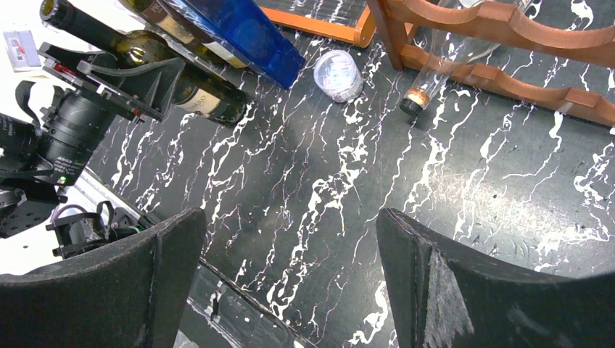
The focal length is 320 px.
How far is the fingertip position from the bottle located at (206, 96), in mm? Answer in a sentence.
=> From the end effector fingertips to the bottle located at (206, 96) it is 384 millimetres.
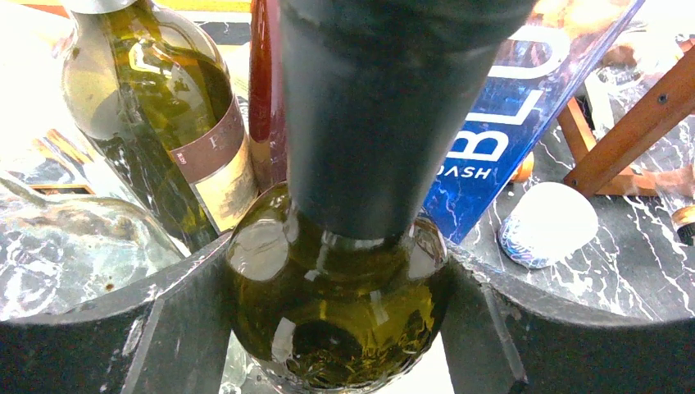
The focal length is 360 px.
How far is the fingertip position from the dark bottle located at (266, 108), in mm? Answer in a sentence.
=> From the end effector fingertips to the dark bottle located at (266, 108) it is 76 millimetres.
